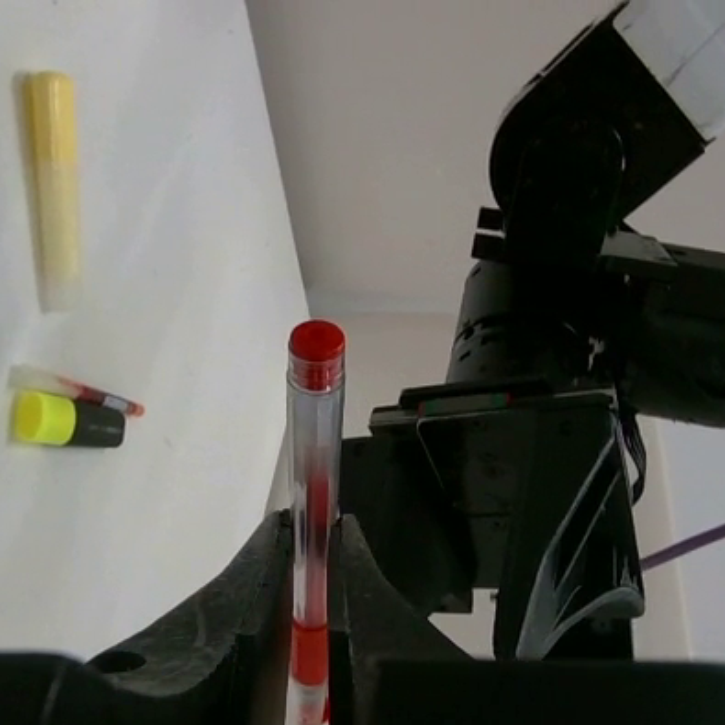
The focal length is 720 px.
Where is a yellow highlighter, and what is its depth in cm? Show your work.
Location: (52, 120)
Endpoints: (47, 71), (67, 309)
Size in the image = sqrt((67 - 47)^2 + (309 - 71)^2) = 239 px
Physical size ≈ 12.0 cm
Distance = focal length * physical size / size in the image = 720 * 12.0 / 239 = 36.2 cm
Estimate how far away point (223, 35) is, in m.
0.59
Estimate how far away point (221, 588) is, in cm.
10.0
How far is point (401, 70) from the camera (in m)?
0.72
